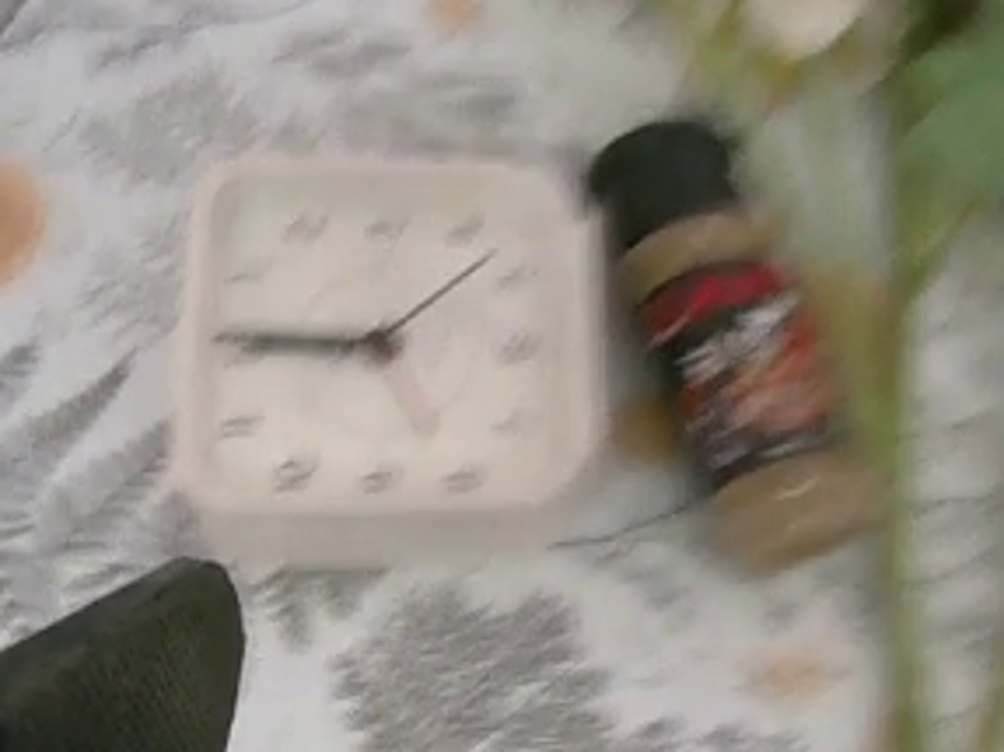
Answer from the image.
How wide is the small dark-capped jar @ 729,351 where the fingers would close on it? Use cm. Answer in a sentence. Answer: The width across the small dark-capped jar @ 729,351 works out to 4.0 centimeters.
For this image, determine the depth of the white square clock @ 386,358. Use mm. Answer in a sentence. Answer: Measured from the camera, the white square clock @ 386,358 is 298 millimeters away.
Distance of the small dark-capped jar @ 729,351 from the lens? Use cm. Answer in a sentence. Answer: Relative to the camera, the small dark-capped jar @ 729,351 sits at a depth of 30.5 centimeters.
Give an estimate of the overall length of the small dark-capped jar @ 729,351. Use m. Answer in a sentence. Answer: The longest side of the small dark-capped jar @ 729,351 is approximately 0.109 meters.
